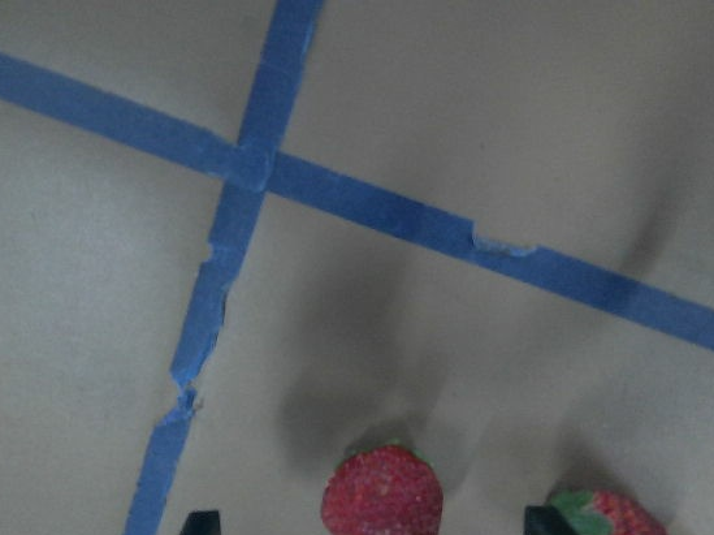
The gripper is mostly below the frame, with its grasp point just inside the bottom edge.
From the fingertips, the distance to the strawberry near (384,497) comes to 2 cm.
